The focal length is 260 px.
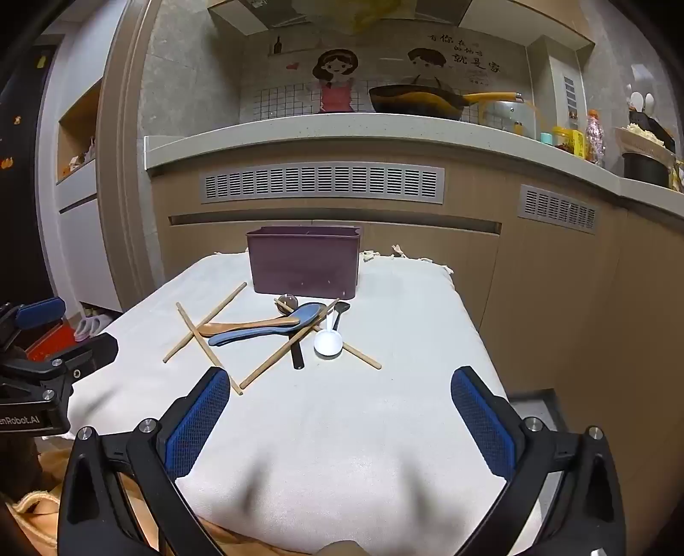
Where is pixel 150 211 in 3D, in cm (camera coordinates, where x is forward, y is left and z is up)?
(60.5, 56.4, 23.6)

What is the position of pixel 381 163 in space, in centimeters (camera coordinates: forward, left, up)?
(50.5, -8.6, 26.8)

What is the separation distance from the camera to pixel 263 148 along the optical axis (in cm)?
52.3

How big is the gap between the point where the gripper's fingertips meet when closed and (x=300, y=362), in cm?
17.3

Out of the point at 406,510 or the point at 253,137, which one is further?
the point at 253,137

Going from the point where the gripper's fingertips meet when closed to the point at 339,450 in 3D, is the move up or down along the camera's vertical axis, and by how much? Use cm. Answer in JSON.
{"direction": "down", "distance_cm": 9.4}

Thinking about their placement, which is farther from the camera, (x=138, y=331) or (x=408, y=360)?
(x=138, y=331)

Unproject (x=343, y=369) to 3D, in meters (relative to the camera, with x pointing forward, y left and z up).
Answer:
(0.281, -0.004, -0.086)

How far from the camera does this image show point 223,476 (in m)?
0.154

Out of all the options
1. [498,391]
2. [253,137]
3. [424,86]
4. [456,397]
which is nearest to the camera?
[456,397]

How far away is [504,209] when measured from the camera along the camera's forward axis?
0.494 meters

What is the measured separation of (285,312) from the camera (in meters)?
0.386

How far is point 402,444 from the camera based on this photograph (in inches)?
7.52

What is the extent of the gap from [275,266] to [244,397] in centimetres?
23.4

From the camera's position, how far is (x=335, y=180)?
1.756 ft

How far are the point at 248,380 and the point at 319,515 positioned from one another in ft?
0.523

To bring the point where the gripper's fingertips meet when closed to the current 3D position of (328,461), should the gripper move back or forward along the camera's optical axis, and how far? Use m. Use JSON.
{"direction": "forward", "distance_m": 0.048}

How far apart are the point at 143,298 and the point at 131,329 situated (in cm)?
38.6

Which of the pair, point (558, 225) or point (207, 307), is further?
point (558, 225)

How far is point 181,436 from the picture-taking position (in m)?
0.062

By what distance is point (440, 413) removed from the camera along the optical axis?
0.718 feet

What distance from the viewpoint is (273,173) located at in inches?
21.48

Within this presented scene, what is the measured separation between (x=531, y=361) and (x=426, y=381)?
2.112ft

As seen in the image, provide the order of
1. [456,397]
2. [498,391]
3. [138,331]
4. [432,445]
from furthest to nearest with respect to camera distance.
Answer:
1. [138,331]
2. [498,391]
3. [432,445]
4. [456,397]

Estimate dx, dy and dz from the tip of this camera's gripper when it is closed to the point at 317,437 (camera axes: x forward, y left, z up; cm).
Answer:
(7.0, 2.1, -8.8)

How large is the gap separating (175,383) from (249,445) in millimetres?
124

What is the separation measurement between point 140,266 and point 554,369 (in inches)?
52.66
